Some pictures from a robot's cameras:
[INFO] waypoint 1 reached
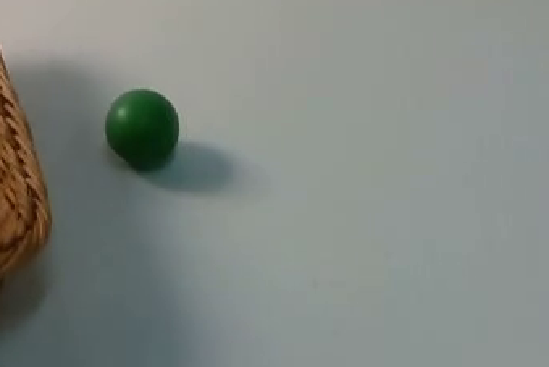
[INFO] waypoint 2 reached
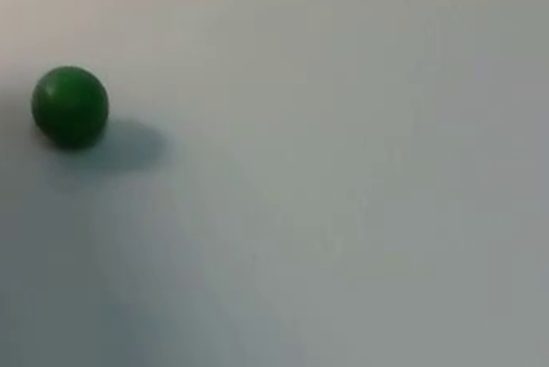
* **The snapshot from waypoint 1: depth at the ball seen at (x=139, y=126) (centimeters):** 56
